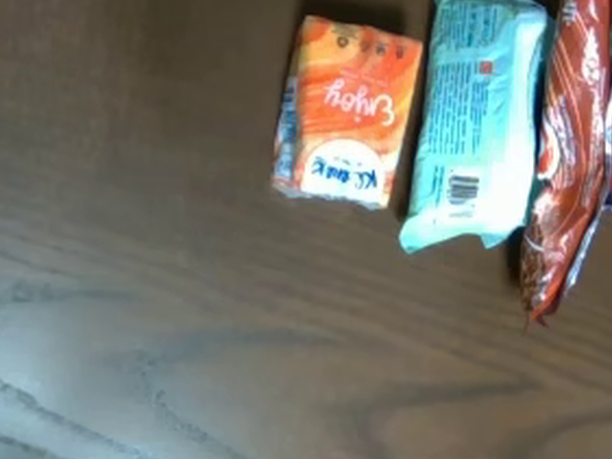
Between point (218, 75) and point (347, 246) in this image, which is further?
point (347, 246)

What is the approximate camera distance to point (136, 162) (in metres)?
0.317

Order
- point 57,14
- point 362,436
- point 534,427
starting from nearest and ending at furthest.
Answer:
point 57,14 < point 362,436 < point 534,427

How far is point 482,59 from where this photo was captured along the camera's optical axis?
31.2 centimetres

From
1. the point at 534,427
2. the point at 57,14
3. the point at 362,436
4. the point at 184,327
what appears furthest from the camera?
the point at 534,427

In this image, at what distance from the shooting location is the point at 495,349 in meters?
0.369

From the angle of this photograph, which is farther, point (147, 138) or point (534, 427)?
point (534, 427)

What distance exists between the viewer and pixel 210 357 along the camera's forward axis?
33.4 cm

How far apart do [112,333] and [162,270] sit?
0.037 metres

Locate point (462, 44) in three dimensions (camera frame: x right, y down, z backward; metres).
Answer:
(0.068, -0.081, -0.317)

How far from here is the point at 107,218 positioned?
317 millimetres

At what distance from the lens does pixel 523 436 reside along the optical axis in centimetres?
37.9

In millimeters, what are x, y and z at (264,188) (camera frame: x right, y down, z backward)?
(-20, -19, -332)

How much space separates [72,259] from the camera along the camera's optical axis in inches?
12.39

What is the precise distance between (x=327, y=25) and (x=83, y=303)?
0.163 metres

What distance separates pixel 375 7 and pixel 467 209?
0.340ft

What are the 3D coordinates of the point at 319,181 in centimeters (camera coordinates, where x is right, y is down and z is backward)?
(0.5, -2.0, -30.5)

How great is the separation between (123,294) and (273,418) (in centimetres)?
9.6

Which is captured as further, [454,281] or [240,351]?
[454,281]

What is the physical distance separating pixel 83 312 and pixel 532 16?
0.236 metres

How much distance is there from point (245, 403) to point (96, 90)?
0.527ft

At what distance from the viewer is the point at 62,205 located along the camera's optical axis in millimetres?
312

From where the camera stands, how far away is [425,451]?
366mm
